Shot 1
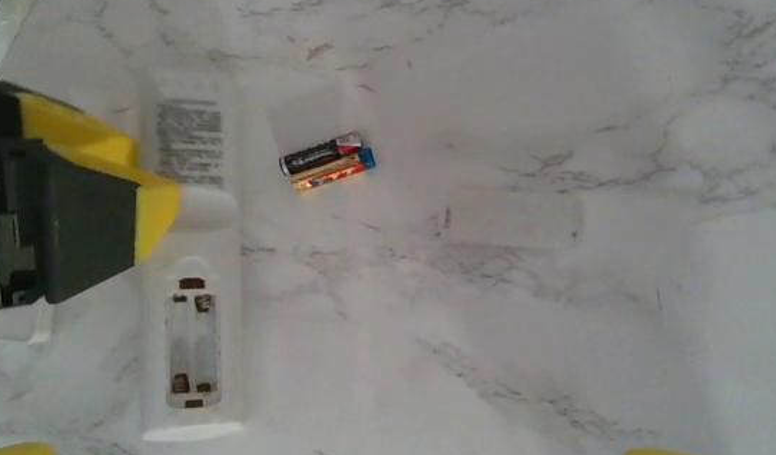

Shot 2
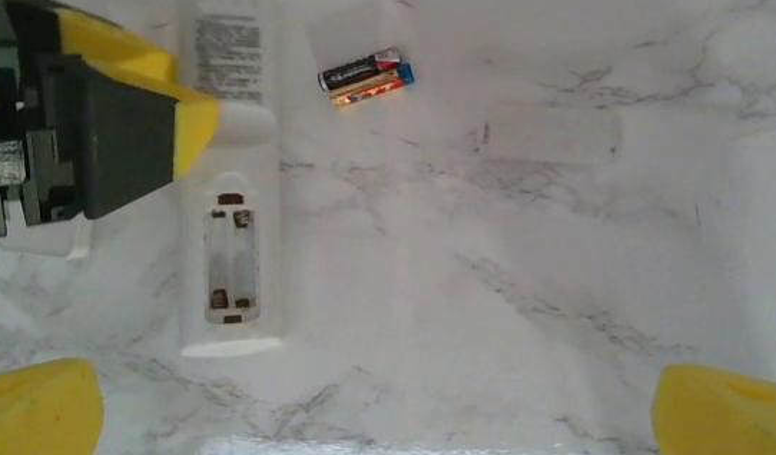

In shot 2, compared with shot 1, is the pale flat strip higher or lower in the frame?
Higher.
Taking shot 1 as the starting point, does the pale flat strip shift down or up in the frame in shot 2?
Up.
